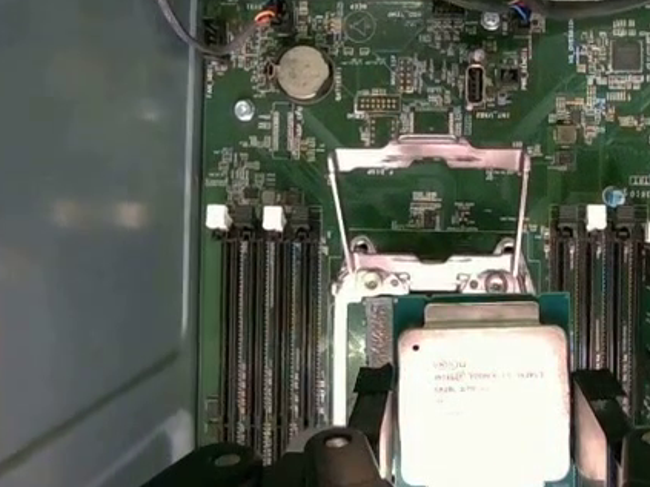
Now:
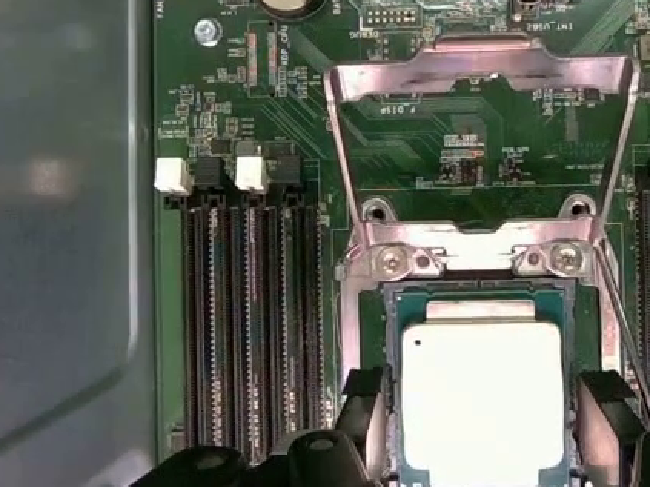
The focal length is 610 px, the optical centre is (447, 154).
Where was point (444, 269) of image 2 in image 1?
[409, 289]
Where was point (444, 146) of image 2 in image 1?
[413, 200]
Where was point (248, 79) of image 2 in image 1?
[272, 145]
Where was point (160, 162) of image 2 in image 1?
[210, 207]
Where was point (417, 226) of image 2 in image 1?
[390, 257]
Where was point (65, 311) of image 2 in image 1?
[145, 311]
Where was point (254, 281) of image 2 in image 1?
[271, 293]
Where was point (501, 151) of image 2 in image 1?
[454, 205]
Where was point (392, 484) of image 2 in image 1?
hidden
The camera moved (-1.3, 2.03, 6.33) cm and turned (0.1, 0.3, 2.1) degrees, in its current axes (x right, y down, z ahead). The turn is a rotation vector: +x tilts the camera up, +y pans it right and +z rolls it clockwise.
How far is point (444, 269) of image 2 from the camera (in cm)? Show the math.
Match in image 1: (409, 289)
Lens distortion: small
With the camera's turn undone = (409, 289) rotated by (-0.1, -0.3, -2.1) degrees = (411, 292)
Disparity in x = 411 − 444 = -33 px
Pixels from centre = 411 − 447 = -36 px
Depth = (focal length × move right − pixels from centre × move ahead) / disparity = (610 × (-1.3) − (-36) × 6.33) / (-33) = (-793 − (-227.88)) / (-33) = -565.12 / (-33) = 17.1 cm
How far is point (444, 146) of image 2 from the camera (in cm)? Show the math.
Match in image 1: (413, 200)
Lens distortion: small
With the camera's turn undone = (413, 200) rotated by (-0.1, -0.3, -2.1) degrees = (412, 202)
Disparity in y = 202 − 146 = 56 px
Pixels from centre = 202 − 154 = 48 px
Depth = (focal length × move down − pixels from centre × move ahead) / disparity = (610 × 2.03 − 48 × 6.33) / 56 = (1238.3 − 303.84) / 56 = 934.46 / 56 = 16.7 cm
